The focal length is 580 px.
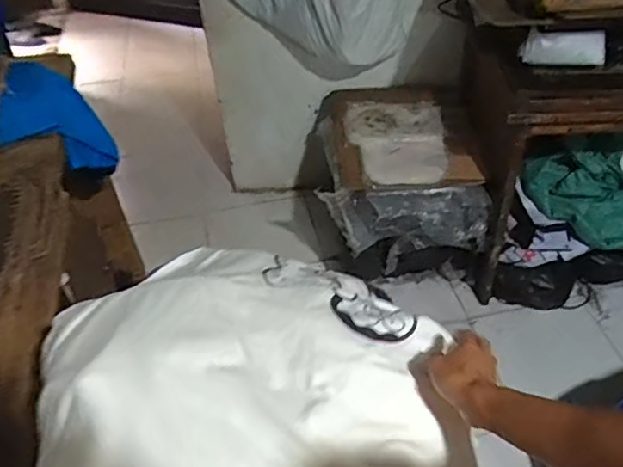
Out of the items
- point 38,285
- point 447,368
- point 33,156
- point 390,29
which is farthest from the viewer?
point 390,29

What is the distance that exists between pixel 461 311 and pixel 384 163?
607mm

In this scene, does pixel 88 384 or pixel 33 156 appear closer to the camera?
pixel 88 384

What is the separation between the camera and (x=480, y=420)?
0.567 meters

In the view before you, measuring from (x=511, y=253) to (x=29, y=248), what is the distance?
1358mm

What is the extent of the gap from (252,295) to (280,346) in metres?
0.092

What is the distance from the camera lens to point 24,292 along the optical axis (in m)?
0.980

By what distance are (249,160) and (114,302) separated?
5.954 feet

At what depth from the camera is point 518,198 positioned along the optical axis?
5.985 feet

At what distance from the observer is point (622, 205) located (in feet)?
5.949

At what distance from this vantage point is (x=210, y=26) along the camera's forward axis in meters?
2.195

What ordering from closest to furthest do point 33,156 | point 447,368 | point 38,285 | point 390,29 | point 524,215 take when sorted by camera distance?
point 447,368 < point 38,285 < point 33,156 < point 524,215 < point 390,29

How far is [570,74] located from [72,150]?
1222mm

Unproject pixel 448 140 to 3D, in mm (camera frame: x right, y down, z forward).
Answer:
(461, -311, 1932)

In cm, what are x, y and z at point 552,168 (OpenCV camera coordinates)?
(78.2, -21.0, 182.8)

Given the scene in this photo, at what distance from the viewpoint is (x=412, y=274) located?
2.099 m

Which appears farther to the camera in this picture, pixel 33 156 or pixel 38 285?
pixel 33 156

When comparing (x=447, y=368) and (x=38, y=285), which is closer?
(x=447, y=368)

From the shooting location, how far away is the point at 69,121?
142.9 centimetres

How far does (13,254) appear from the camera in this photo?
3.247ft

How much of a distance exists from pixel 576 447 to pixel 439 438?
8.08 inches

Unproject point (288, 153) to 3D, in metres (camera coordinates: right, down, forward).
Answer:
(-0.090, -0.333, 2.491)

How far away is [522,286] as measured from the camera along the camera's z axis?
1.883 m
